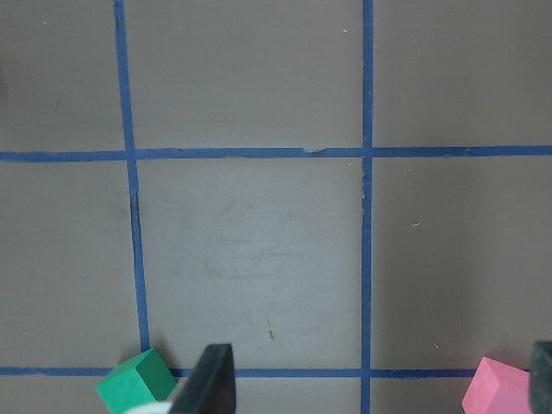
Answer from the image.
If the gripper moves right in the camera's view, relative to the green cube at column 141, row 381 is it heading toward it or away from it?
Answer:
away from it
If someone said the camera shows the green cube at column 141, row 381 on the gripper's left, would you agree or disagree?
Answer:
agree
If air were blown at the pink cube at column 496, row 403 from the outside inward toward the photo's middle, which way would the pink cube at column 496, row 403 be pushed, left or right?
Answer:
left
